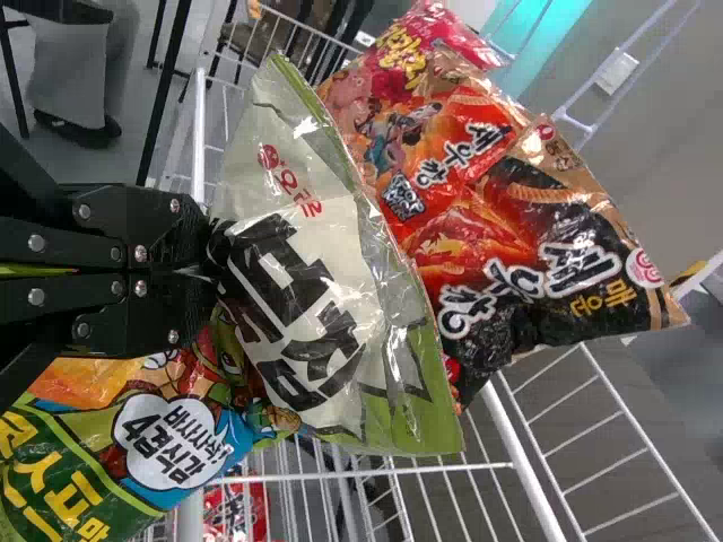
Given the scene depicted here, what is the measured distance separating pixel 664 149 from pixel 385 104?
3.848 ft

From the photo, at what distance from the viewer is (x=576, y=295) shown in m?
0.281

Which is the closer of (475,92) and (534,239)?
(534,239)

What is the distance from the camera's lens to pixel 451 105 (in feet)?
1.401

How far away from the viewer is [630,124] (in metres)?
1.401

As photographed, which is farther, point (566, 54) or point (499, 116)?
point (566, 54)

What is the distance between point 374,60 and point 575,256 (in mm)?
363

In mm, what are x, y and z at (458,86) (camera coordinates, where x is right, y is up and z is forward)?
(90, 180, 437)

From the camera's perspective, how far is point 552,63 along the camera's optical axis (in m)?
1.739

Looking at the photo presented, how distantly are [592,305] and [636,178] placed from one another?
1309 mm

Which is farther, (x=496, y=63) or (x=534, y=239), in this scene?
(x=496, y=63)

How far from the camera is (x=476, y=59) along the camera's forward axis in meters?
0.471

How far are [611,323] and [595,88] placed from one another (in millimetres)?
1577

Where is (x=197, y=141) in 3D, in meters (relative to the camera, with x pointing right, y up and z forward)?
(-0.167, 0.125, 0.436)

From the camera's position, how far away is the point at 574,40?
1.664 meters

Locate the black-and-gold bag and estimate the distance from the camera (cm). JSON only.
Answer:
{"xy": [531, 260], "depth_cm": 30.0}

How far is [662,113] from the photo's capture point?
132.0 cm

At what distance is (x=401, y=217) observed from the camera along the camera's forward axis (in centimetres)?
43.7
